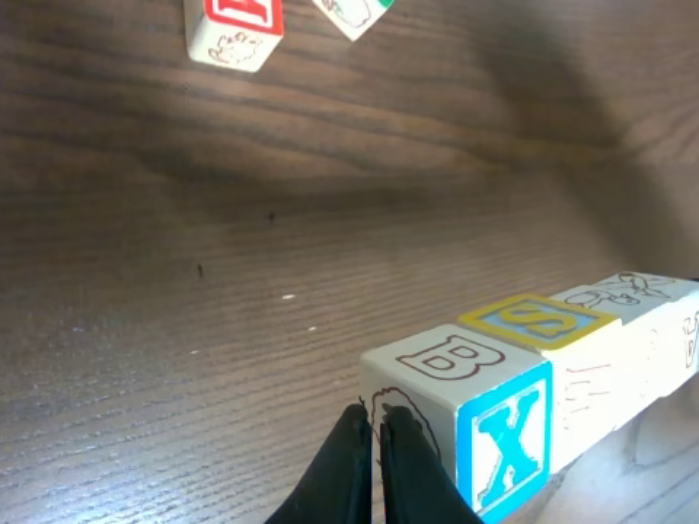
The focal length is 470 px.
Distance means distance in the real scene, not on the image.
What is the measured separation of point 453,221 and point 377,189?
0.051m

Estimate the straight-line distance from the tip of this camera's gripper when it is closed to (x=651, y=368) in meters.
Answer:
0.084

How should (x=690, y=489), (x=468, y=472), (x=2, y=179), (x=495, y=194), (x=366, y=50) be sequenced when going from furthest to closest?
(x=690, y=489) > (x=495, y=194) > (x=366, y=50) > (x=2, y=179) > (x=468, y=472)

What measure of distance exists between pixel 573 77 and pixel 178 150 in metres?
0.293

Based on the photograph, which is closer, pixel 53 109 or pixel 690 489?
pixel 53 109

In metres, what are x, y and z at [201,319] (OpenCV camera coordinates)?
(-0.057, 0.022, 0.187)

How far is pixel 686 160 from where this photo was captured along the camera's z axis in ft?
1.386

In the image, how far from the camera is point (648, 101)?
39.9cm

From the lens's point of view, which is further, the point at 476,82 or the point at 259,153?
the point at 476,82

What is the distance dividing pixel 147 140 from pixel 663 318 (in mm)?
186

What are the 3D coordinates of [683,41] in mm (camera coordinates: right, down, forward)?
(339, -224, 454)

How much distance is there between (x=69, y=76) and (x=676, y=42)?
52.6 centimetres

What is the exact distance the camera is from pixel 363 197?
23.3 cm

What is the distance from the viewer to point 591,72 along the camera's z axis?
1.166 ft

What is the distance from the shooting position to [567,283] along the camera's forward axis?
30.6 centimetres

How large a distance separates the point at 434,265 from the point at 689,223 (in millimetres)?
312

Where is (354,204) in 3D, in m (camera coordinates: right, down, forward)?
(0.003, -0.028, 0.230)

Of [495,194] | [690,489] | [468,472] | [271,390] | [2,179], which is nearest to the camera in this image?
[468,472]

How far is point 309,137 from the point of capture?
222mm

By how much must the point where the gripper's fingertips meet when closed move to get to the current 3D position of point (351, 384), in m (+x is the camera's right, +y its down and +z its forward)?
(-0.004, 0.022, 0.121)

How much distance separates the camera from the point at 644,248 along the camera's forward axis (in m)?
0.364

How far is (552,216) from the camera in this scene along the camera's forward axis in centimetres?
30.7

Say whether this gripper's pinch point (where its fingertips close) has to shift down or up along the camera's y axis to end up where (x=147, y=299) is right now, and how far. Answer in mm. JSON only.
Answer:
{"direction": "up", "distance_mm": 20}

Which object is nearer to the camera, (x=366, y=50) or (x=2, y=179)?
(x=2, y=179)

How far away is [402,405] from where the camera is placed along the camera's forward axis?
0.302 ft

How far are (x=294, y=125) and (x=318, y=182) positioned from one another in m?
0.028

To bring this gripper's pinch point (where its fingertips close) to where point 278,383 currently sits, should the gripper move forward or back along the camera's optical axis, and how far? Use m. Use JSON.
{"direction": "forward", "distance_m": 0.104}
